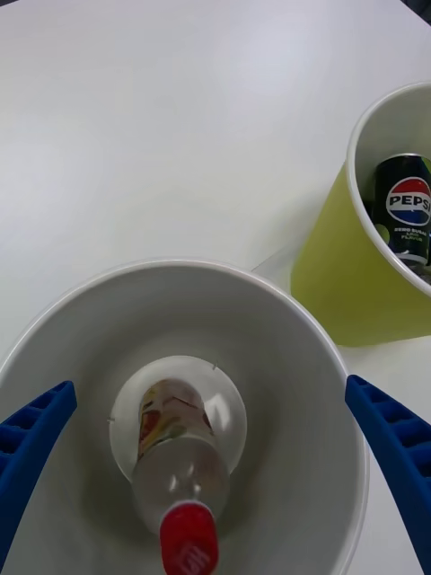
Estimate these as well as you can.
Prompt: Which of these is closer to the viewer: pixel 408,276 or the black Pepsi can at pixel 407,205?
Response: pixel 408,276

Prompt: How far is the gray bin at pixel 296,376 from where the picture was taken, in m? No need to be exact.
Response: 0.25

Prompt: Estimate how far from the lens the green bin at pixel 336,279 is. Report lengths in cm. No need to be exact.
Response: 31

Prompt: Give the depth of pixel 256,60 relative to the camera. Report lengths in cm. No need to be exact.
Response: 58

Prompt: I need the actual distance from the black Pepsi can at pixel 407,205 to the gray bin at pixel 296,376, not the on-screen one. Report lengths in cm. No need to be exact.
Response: 20

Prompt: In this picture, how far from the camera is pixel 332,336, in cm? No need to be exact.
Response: 43

